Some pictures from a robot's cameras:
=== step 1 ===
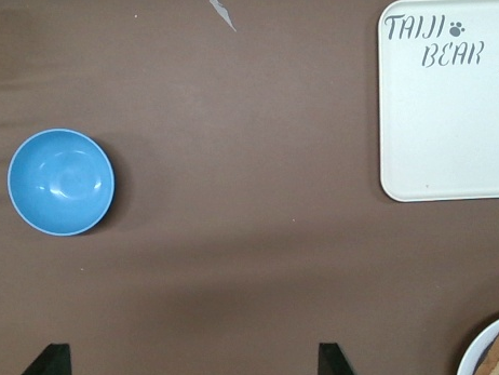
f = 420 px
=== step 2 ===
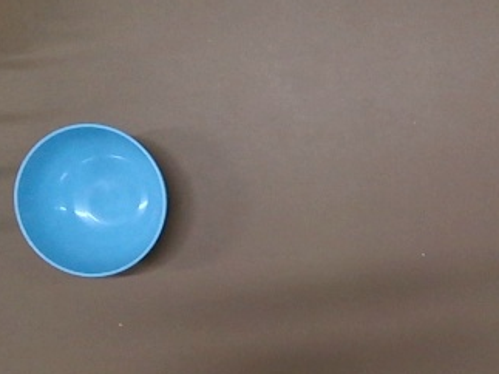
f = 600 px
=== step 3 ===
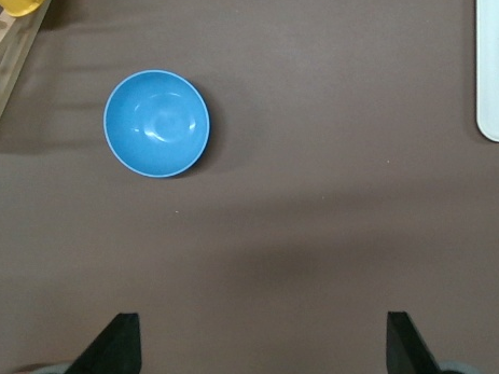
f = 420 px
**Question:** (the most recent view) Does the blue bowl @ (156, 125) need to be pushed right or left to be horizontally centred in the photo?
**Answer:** right

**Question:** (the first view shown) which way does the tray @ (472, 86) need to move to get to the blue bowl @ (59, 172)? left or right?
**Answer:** left

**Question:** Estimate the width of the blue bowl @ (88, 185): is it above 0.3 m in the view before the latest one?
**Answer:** no

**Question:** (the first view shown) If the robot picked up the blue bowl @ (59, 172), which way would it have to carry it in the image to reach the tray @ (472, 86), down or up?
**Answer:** up

